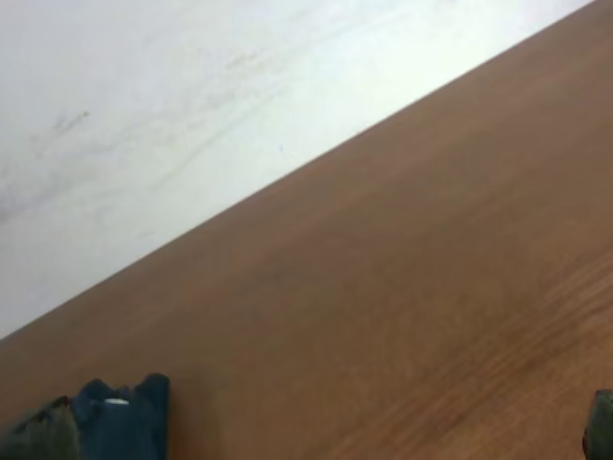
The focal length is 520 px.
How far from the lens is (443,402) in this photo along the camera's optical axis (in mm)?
294

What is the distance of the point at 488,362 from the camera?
30.2 centimetres

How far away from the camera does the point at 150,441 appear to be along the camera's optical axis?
0.315 meters

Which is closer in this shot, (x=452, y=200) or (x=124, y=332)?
(x=452, y=200)

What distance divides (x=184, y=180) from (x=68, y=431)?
0.538 metres

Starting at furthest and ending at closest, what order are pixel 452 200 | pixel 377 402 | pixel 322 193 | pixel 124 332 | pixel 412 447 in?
pixel 322 193 → pixel 124 332 → pixel 452 200 → pixel 377 402 → pixel 412 447

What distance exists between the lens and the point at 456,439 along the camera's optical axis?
10.74 inches

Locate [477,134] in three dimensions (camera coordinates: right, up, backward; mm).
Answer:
(176, 98, -527)

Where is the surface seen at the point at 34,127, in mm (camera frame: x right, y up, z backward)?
(-276, 104, -548)

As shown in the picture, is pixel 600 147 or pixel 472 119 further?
pixel 472 119

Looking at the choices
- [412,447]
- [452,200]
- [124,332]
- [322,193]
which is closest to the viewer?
[412,447]

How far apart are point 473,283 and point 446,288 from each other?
0.064 feet

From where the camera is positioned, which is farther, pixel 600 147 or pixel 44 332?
pixel 44 332

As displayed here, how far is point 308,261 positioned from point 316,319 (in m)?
0.081

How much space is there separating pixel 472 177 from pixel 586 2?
16.18 inches

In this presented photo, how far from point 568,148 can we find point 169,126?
408 mm

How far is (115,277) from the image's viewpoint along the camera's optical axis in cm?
62.1

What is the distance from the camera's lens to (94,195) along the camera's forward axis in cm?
59.1

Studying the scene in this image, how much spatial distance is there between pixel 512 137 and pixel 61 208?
479mm

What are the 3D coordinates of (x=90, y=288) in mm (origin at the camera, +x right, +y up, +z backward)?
(-251, -69, -625)

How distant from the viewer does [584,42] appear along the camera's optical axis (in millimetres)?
594

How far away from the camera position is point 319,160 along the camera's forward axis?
0.642 metres

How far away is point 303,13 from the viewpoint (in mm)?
585
